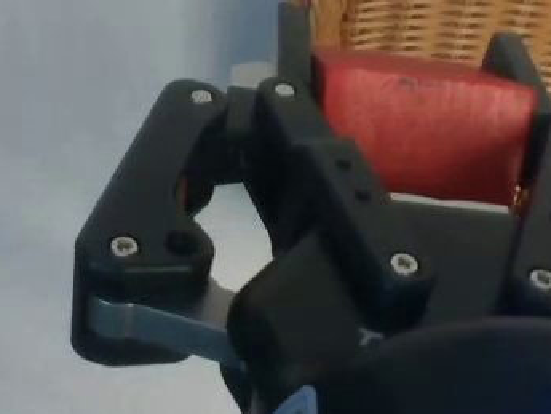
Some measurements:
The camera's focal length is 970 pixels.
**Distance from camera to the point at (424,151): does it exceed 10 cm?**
Yes.

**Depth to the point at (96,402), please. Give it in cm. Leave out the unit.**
62.3

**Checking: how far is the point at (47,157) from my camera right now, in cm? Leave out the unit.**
48.3

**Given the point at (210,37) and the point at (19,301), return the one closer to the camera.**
point at (210,37)

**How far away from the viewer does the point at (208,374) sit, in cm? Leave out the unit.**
60.8

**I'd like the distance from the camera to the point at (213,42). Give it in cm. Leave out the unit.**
44.0

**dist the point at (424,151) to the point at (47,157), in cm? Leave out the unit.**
32.3

